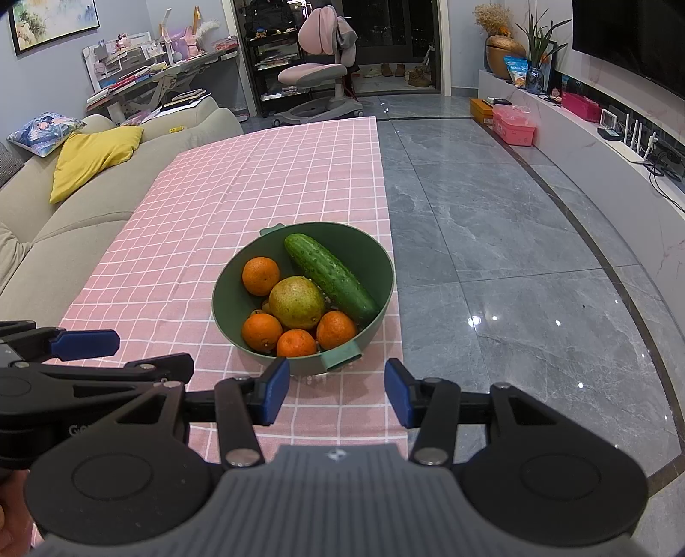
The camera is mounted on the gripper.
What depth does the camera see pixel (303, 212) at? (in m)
0.567 metres
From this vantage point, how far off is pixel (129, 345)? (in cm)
40.7 centimetres
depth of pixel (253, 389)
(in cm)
9.4 centimetres
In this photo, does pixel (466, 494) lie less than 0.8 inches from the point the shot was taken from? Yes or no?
No
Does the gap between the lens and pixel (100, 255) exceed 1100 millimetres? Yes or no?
No
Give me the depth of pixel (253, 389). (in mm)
94 millimetres
